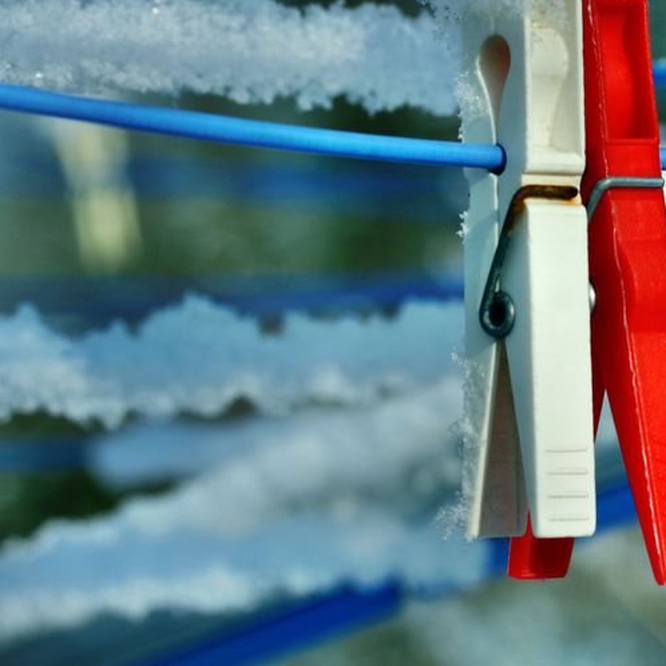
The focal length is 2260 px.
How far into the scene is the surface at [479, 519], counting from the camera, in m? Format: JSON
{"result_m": 0.295}
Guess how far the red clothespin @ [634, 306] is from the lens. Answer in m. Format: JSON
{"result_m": 0.292}
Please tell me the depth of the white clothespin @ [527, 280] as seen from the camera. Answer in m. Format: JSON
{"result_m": 0.288}
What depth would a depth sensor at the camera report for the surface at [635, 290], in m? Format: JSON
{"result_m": 0.292}
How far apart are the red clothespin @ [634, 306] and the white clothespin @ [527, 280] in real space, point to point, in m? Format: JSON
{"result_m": 0.015}
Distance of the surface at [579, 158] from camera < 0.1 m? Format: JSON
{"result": false}
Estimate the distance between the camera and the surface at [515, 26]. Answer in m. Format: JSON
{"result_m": 0.293}
